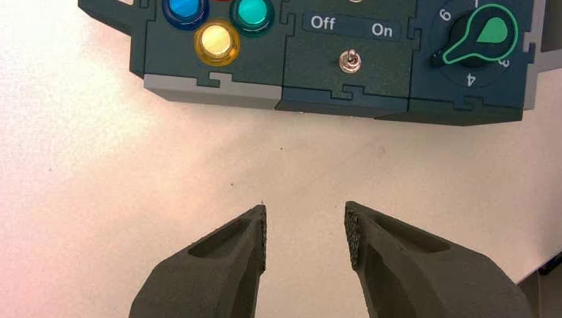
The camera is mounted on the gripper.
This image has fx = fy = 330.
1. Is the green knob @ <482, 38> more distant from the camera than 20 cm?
Yep.
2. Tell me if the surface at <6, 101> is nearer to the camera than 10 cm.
Nope.
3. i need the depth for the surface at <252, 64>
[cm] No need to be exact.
~25 cm.
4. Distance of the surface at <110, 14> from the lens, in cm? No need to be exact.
~23 cm.
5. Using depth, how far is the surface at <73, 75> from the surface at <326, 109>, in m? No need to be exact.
~0.24 m.
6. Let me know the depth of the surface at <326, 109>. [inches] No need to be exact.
~11 in.
